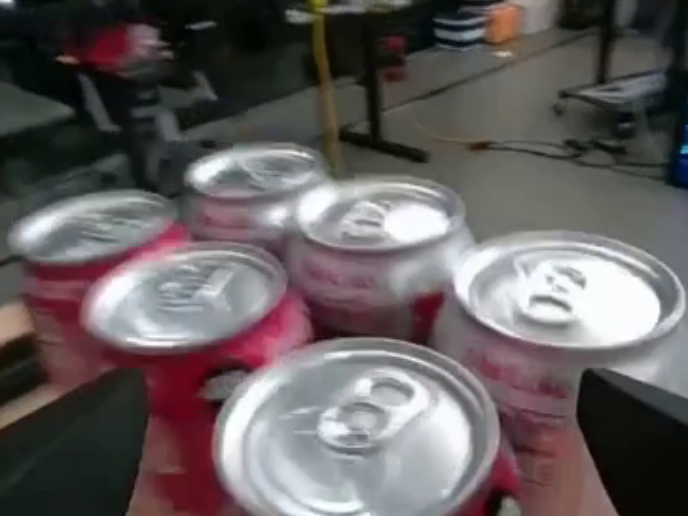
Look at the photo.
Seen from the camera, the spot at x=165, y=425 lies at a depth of 0.15m.
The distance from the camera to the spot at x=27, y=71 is 2.97m.
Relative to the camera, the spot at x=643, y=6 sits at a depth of 3.59m.
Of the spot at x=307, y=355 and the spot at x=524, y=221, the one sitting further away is the spot at x=524, y=221.
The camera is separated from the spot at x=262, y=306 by 0.16m.
